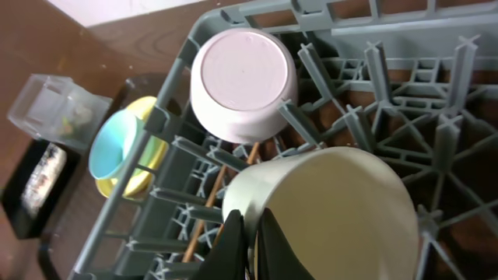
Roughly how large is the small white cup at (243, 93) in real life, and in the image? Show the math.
True size ≈ 11.1 cm
Endpoints: (243, 28), (243, 142)
Size in pixels = 142 − 28 = 114 px
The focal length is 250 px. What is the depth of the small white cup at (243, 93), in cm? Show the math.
Distance = focal length × true size / size in pixels = 250 × 11.1 / 114 = 24.3 cm
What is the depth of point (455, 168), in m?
0.193
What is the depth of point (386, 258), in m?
0.130
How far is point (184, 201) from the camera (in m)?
0.268
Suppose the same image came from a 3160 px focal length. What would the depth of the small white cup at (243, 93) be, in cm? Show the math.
Distance = focal length × true size / size in pixels = 3160 × 11.1 / 114 = 307.7 cm
